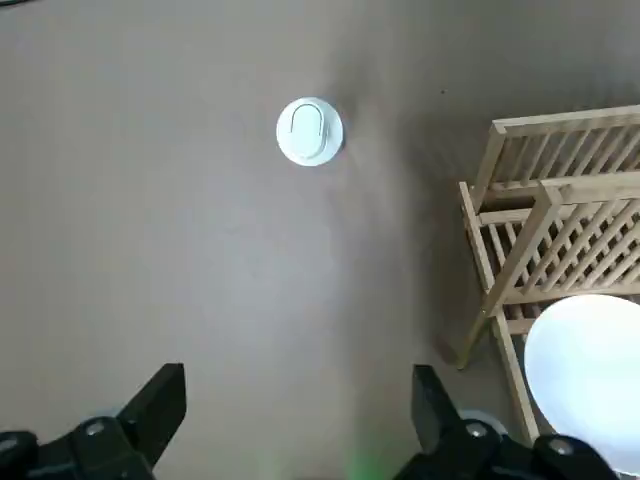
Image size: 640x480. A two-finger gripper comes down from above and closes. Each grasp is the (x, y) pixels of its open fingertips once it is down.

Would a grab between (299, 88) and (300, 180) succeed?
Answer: Yes

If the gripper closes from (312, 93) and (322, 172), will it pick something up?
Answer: Yes

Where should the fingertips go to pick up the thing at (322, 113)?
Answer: [[299, 89], [324, 176]]

